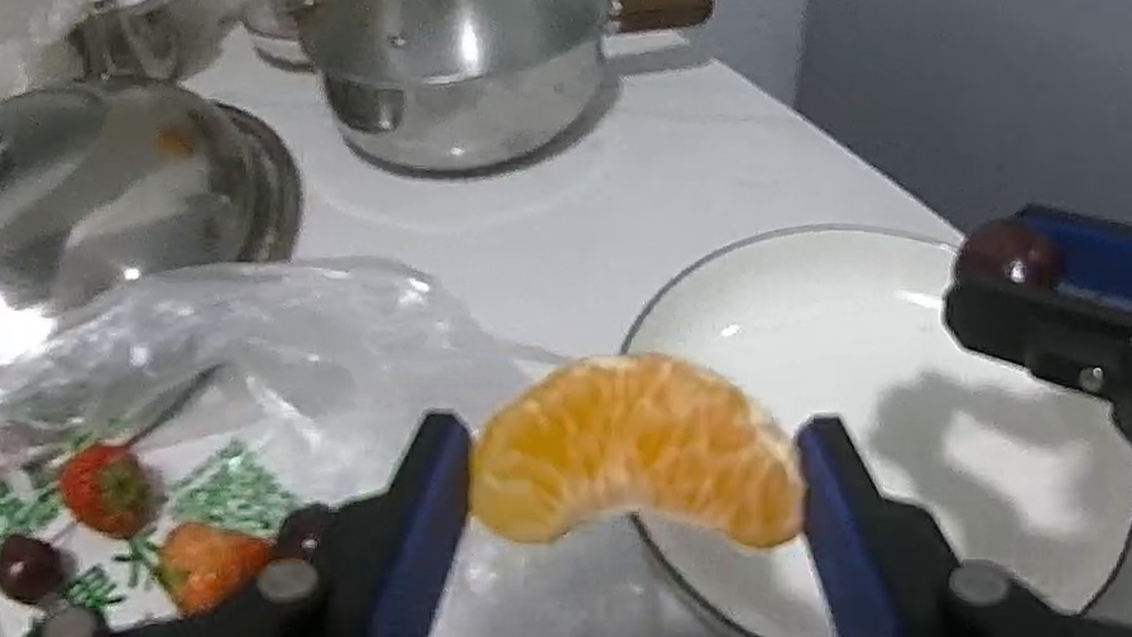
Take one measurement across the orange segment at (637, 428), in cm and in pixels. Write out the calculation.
Physical size ≈ 2.5 cm
Edges: (636, 510), (639, 356)
Apparent size = √((639 - 636)² + (510 - 356)²) = 154 px
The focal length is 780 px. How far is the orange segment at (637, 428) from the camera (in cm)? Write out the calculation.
Distance = focal length · physical size / apparent size = 780 · 2.5 / 154 = 12.7 cm
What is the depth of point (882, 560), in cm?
8.3
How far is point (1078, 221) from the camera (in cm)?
16.3
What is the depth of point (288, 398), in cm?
25.1
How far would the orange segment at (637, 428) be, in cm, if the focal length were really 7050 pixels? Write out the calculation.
Distance = focal length · physical size / apparent size = 7050 · 2.5 / 154 = 114.4 cm
